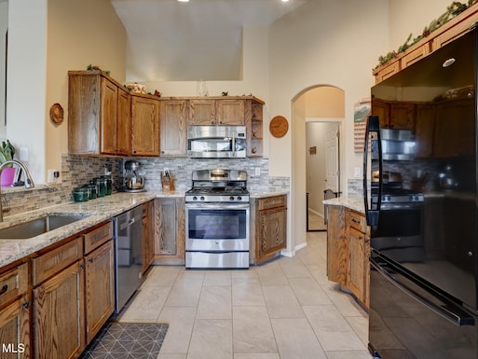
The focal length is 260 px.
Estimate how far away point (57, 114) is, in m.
2.396
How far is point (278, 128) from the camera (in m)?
3.811
